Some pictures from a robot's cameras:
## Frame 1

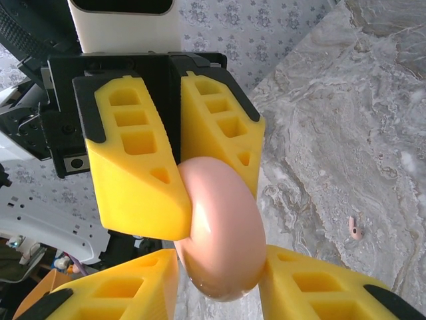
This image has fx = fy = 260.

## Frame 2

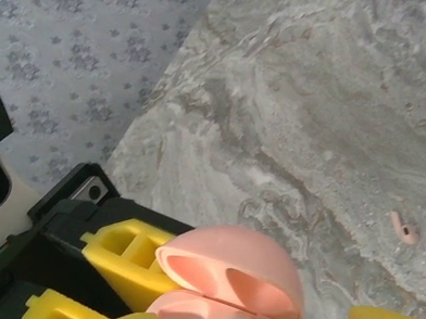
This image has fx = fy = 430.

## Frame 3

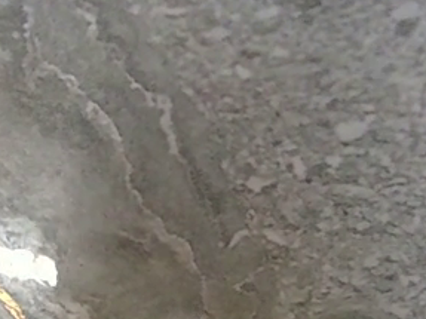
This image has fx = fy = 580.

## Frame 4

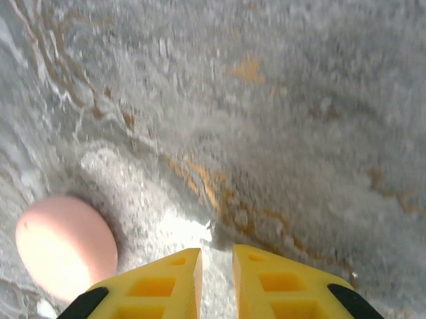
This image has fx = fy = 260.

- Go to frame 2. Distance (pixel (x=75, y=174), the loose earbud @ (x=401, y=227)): 25 centimetres
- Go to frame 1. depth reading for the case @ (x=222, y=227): 7 centimetres
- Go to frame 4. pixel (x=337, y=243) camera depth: 8 centimetres
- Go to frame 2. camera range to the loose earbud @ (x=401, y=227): 32 centimetres
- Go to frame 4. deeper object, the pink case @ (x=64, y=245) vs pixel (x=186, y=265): the pink case @ (x=64, y=245)
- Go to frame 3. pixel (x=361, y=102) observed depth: 7 centimetres
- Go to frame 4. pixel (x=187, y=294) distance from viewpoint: 6 centimetres
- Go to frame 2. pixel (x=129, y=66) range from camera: 71 centimetres
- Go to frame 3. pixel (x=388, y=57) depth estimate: 7 centimetres
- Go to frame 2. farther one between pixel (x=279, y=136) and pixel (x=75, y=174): pixel (x=279, y=136)
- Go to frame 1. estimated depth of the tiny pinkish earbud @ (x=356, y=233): 32 centimetres
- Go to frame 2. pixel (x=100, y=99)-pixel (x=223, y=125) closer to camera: pixel (x=223, y=125)
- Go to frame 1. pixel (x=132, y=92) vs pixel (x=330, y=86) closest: pixel (x=132, y=92)
